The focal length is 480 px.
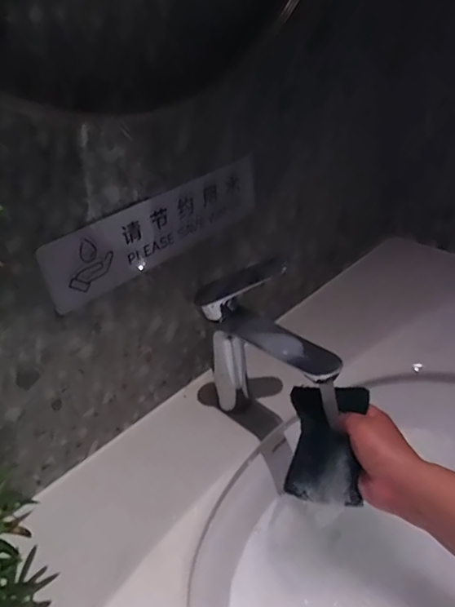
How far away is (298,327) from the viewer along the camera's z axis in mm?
774

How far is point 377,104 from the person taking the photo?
0.824m

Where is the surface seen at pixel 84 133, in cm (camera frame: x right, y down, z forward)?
(-13.5, -16.1, 45.8)

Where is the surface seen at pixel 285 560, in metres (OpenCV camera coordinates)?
(0.069, 0.305, 0.573)

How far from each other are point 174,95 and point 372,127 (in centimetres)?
46.0

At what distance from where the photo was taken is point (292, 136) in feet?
2.212

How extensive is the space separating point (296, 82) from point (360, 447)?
469 millimetres

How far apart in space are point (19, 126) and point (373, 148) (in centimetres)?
64.0

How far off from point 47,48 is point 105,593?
1.669 ft

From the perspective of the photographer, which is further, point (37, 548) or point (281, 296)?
point (281, 296)

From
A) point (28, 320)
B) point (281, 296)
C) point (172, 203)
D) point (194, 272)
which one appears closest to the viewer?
point (28, 320)

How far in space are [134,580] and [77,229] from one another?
1.178ft

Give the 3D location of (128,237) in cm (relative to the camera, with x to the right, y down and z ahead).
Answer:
(-11.0, -7.4, 53.6)

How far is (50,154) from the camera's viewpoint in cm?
44.3

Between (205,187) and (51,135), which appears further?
(205,187)

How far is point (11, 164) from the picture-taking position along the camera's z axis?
0.421 meters

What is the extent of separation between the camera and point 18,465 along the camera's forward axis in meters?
0.543

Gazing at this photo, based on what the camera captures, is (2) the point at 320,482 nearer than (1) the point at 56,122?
No

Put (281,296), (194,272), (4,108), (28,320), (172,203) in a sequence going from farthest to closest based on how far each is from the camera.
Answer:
(281,296), (194,272), (172,203), (28,320), (4,108)

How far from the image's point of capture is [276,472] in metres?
0.629

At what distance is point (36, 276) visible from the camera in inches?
18.77

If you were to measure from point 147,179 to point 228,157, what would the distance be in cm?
12.8

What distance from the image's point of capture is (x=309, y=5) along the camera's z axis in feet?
1.950
